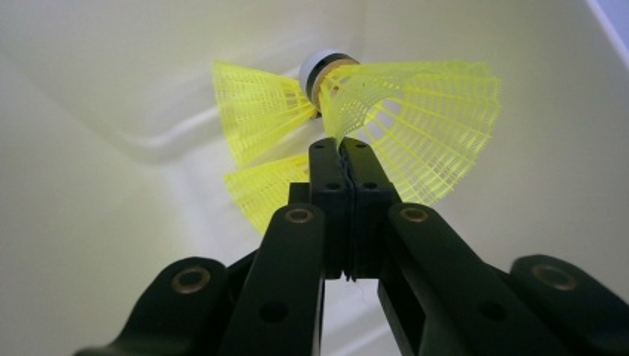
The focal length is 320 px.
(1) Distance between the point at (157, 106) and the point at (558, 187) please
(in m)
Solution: Measured point to point, the point at (157, 106) and the point at (558, 187) are 0.290 m apart.
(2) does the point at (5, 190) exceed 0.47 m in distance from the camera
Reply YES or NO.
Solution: NO.
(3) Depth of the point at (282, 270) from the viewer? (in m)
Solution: Relative to the camera, the point at (282, 270) sits at a depth of 0.061 m.
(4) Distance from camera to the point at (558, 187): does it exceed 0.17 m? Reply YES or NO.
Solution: YES.
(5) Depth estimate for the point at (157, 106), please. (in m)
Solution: Measured from the camera, the point at (157, 106) is 0.218 m away.
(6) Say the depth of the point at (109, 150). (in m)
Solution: Seen from the camera, the point at (109, 150) lies at a depth of 0.219 m.
